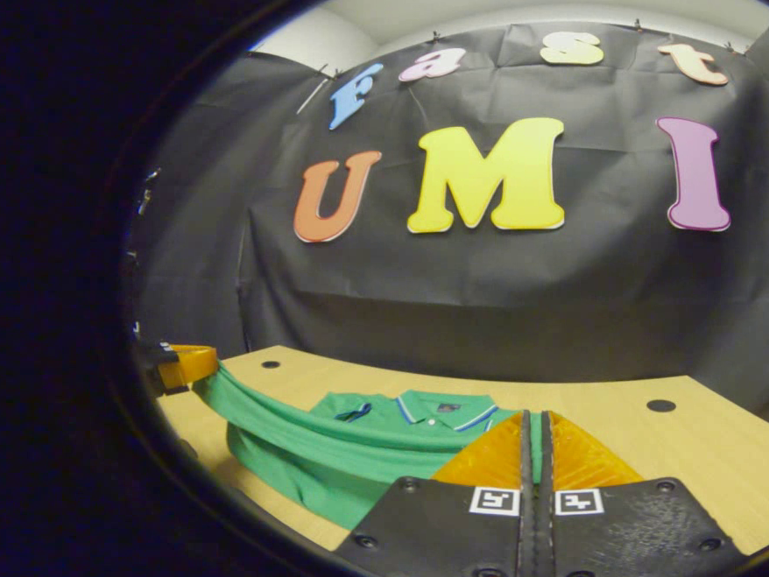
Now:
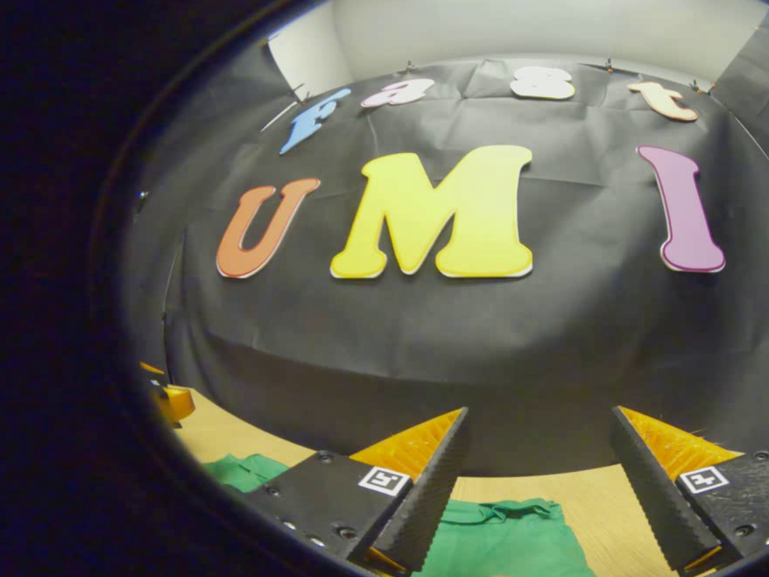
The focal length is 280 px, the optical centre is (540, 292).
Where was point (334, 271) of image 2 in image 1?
[411, 228]
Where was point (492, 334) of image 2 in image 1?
[534, 272]
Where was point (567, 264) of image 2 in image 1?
[591, 219]
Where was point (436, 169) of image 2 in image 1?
[484, 140]
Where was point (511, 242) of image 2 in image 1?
[548, 201]
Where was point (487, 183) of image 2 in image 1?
[527, 153]
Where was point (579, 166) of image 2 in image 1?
[606, 133]
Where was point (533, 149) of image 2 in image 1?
[565, 119]
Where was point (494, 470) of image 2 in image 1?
[530, 376]
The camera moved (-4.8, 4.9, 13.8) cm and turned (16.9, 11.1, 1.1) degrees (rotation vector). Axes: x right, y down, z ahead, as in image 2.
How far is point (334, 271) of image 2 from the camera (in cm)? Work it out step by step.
Same point in image 1: (411, 228)
Lens distortion: too large to triangulate
Depth by eye ≈ 36.7 cm
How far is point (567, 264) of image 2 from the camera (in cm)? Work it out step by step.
Same point in image 1: (591, 219)
Lens distortion: too large to triangulate
Depth by eye ≈ 41.4 cm
